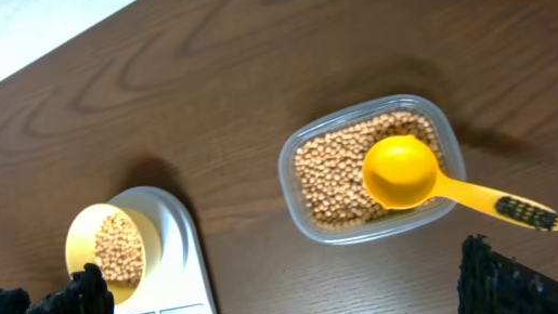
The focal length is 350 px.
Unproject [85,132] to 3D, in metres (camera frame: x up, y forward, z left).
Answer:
(0.036, 0.518, 0.290)

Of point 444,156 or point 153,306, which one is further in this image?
point 153,306

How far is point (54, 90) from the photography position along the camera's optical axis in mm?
540

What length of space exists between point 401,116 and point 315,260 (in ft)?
0.617

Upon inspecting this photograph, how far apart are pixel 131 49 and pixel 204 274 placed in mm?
328

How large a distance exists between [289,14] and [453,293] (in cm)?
36.1

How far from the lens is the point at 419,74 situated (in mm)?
379

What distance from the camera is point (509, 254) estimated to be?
346 mm

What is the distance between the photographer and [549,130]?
340 millimetres

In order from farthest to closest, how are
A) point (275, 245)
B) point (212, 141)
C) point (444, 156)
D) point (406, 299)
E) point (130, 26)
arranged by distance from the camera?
1. point (130, 26)
2. point (212, 141)
3. point (275, 245)
4. point (406, 299)
5. point (444, 156)

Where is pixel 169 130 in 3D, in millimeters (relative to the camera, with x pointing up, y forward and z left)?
(36, 473, 148)

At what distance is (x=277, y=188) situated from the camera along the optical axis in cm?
42.2

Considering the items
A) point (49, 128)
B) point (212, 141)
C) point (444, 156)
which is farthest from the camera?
point (49, 128)

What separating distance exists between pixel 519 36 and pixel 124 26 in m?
0.492

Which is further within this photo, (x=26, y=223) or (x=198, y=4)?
(x=26, y=223)

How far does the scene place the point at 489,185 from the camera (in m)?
0.354

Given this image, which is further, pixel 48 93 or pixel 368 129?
pixel 48 93

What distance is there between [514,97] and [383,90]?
0.412ft

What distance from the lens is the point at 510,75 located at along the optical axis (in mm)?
353

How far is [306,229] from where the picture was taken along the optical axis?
1.096 feet

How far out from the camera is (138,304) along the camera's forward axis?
17.68 inches

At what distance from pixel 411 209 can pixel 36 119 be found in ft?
1.860

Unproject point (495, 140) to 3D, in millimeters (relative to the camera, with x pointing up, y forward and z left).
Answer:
(17, 354, -217)
